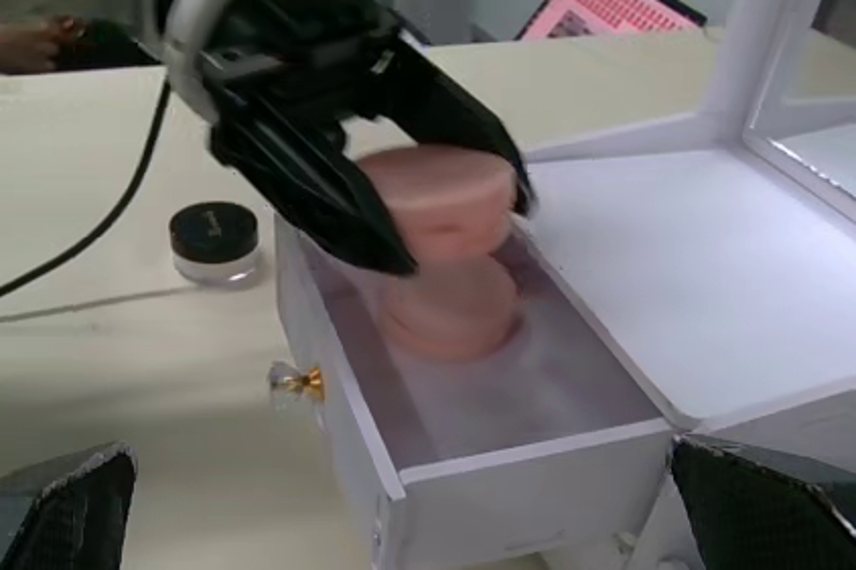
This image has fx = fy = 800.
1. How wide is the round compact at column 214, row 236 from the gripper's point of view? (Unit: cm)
5.0 cm
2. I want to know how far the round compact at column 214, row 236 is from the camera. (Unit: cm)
47.3 cm
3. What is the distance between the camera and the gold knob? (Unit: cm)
28.5 cm
